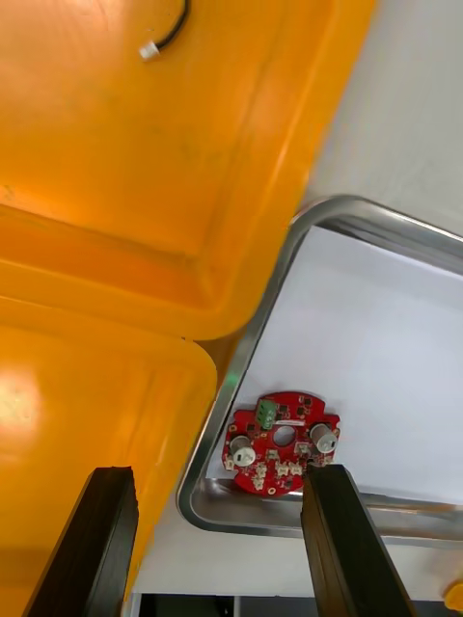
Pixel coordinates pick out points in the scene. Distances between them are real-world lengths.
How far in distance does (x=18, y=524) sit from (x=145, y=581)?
0.130 m

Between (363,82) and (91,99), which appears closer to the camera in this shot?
(91,99)

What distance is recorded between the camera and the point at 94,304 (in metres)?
0.162

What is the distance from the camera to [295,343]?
0.873 ft

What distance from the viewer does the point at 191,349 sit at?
17.9 cm

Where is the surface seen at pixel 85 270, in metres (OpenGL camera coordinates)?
(-0.061, 0.013, -0.168)

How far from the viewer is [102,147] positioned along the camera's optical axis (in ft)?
0.651

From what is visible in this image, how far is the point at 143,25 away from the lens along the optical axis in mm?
181

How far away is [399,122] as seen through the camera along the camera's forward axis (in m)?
0.223

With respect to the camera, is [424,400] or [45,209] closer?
[45,209]

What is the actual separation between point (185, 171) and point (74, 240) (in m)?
0.071

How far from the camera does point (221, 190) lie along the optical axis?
0.217 meters

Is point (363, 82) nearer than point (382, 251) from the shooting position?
Yes

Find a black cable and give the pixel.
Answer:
(177, 30)

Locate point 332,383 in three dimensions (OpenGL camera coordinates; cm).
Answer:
(8.3, -6.4, -28.6)

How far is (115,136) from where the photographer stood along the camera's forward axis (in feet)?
0.648

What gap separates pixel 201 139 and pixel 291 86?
6.2cm

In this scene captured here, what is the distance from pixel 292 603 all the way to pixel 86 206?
454 mm
